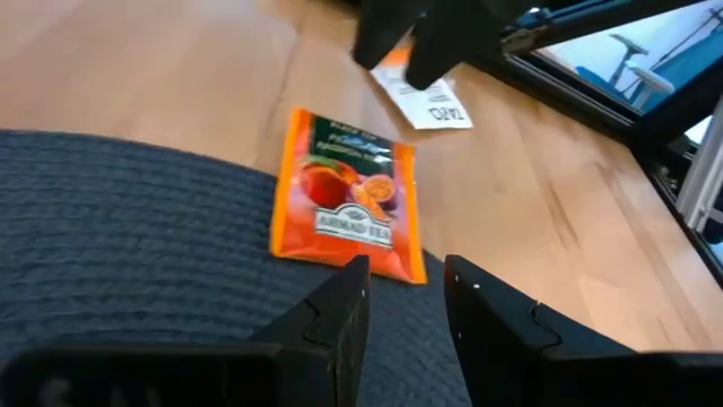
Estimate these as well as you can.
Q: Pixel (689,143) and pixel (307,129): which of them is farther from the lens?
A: pixel (689,143)
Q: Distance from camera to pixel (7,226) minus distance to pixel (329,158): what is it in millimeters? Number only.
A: -66
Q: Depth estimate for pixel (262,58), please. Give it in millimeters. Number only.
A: 198
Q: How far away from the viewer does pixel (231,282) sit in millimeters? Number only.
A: 118
